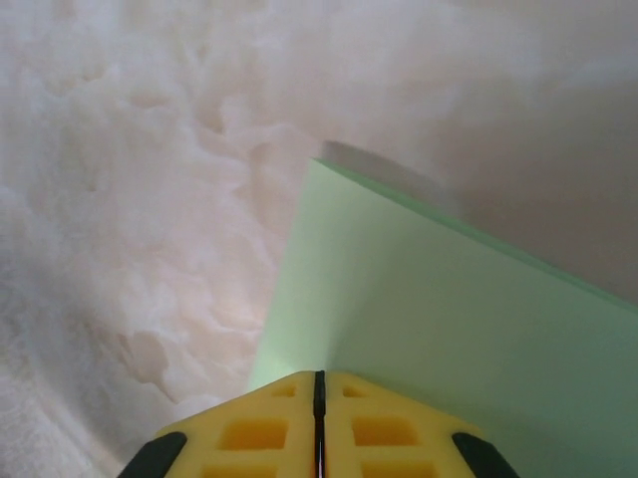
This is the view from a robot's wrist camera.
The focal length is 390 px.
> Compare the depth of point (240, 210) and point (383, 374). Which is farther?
point (240, 210)
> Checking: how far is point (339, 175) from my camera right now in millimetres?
87
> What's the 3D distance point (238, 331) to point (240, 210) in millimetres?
39
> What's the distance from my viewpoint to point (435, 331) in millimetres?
77
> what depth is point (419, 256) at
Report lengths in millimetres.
77
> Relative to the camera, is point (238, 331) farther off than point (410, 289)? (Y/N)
Y
